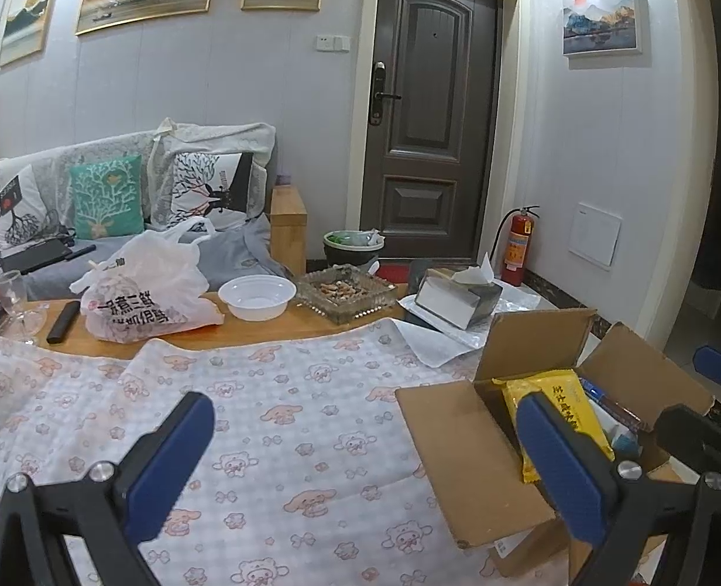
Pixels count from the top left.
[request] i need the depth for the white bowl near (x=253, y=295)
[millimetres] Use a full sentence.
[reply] From where the picture was taken, the white bowl near (x=253, y=295) is about 634 mm away.
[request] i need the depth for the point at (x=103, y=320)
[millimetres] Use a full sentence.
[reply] From where the picture was taken, the point at (x=103, y=320) is about 450 mm away.
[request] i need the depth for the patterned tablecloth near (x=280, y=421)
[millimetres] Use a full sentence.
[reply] From where the picture was taken, the patterned tablecloth near (x=280, y=421) is about 390 mm away.
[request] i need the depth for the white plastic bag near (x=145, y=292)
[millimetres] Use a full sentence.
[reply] From where the picture was taken, the white plastic bag near (x=145, y=292) is about 442 mm away.
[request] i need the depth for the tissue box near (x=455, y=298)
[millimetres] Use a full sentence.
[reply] From where the picture was taken, the tissue box near (x=455, y=298) is about 534 mm away.
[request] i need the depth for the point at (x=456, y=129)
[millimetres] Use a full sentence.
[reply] From where the picture was taken, the point at (x=456, y=129) is about 2048 mm away.
